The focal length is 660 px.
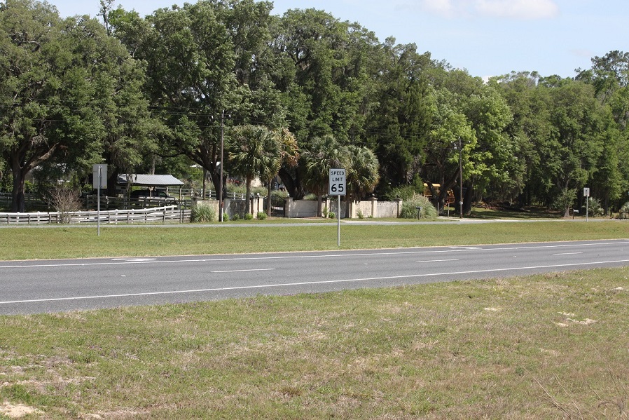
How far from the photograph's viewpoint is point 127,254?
883 inches

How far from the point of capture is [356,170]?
5541 cm

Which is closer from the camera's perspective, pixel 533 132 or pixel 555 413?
pixel 555 413

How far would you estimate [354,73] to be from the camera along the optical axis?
6347cm

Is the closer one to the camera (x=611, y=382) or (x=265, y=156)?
(x=611, y=382)

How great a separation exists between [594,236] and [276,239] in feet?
72.6

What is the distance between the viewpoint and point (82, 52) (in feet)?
161

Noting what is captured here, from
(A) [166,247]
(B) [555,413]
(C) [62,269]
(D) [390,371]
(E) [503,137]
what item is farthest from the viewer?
(E) [503,137]

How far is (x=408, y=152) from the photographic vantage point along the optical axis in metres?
63.1

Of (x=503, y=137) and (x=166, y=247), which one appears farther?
(x=503, y=137)

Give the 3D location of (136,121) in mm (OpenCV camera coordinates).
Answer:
(-13326, -6624, 49594)

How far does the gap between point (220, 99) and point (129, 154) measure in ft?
28.1

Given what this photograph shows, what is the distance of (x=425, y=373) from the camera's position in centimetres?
808

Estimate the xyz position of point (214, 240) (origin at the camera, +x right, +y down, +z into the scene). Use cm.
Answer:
(-502, 152, 3325)

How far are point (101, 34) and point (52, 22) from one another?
3450mm

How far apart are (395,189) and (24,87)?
33556mm

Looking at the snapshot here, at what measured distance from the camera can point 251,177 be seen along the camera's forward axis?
4884cm

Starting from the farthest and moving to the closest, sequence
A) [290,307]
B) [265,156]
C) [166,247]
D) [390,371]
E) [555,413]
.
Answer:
1. [265,156]
2. [166,247]
3. [290,307]
4. [390,371]
5. [555,413]

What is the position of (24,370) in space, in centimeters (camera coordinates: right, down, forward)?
(-320, 177, 730)

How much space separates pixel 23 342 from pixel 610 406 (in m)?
6.81

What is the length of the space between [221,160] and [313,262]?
29700mm

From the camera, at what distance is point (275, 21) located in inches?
2248

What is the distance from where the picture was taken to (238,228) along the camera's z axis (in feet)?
124
